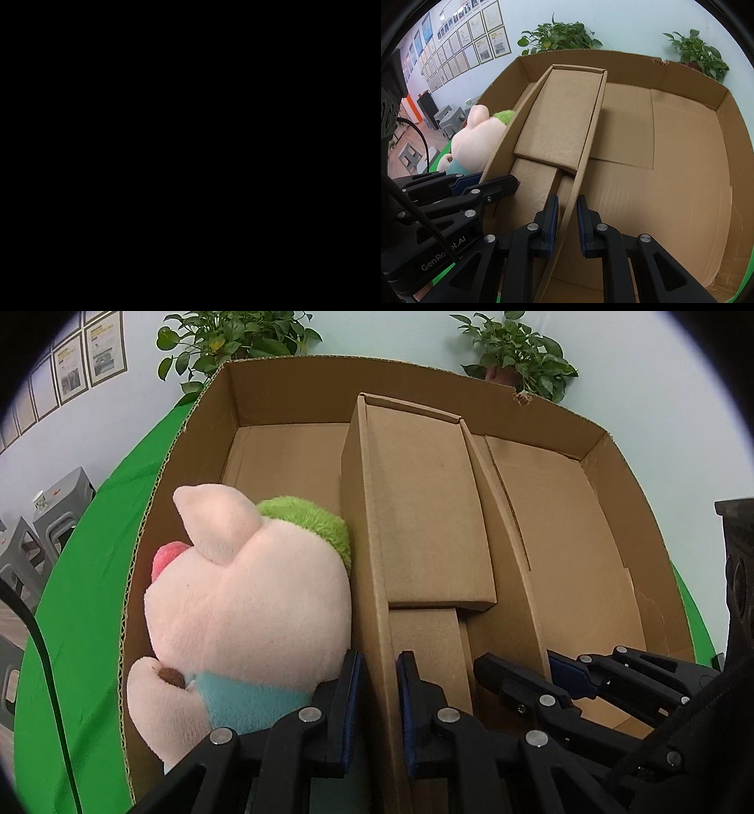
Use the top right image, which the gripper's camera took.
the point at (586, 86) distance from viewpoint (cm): 15
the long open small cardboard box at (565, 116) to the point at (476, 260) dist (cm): 14
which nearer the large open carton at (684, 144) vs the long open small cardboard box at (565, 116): long open small cardboard box
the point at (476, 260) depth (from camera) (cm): 4
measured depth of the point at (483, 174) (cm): 11
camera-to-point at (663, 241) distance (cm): 12
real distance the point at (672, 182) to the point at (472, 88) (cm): 210
